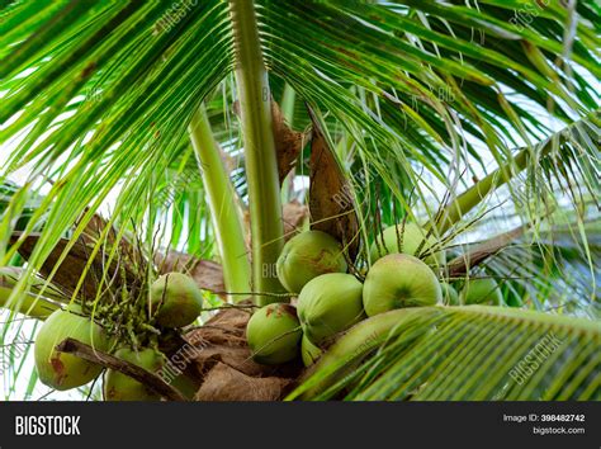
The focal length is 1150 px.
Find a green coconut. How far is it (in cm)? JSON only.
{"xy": [65, 362], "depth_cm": 306.9}
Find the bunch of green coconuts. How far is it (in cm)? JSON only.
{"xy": [353, 294], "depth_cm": 298.0}
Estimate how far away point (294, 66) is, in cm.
309.4
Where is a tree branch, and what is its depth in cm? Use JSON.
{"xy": [121, 368], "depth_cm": 287.9}
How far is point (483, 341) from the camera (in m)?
2.563
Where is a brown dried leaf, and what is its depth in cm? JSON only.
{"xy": [331, 193], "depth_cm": 313.0}
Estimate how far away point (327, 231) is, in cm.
320.5
